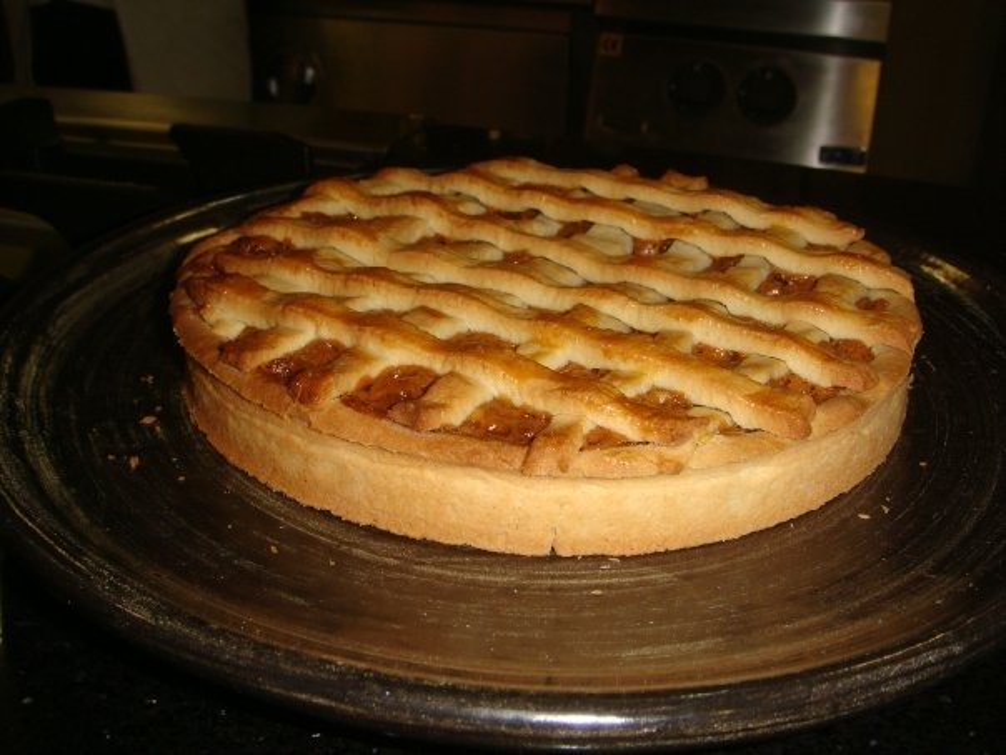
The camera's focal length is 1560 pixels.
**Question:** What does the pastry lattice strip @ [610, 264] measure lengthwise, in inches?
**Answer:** 9.2 inches

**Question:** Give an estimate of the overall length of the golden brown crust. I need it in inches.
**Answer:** 9.3 inches

